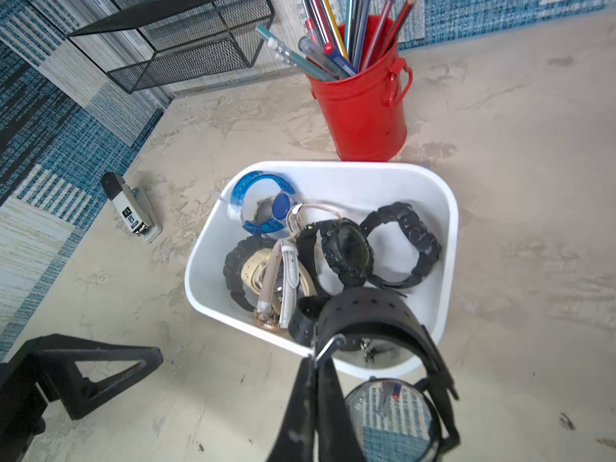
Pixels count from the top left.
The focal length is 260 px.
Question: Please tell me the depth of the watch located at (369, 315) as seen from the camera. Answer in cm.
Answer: approximately 9.7 centimeters

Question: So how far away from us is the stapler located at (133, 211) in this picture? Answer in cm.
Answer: approximately 41.9 centimeters

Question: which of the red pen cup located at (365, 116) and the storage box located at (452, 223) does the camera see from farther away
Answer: the red pen cup

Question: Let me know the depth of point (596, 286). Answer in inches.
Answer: approximately 7.7 inches

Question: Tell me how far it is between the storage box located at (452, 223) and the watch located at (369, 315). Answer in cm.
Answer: approximately 13.0 centimeters

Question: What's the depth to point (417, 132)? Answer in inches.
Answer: approximately 12.8 inches

